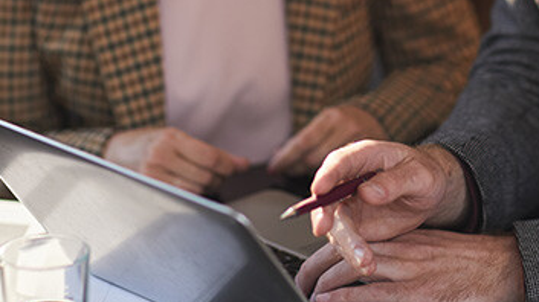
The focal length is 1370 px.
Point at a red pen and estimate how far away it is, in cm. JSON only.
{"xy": [327, 197], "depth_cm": 110.1}
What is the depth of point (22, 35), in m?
1.65
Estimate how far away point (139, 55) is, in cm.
164.5
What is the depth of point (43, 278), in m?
1.01
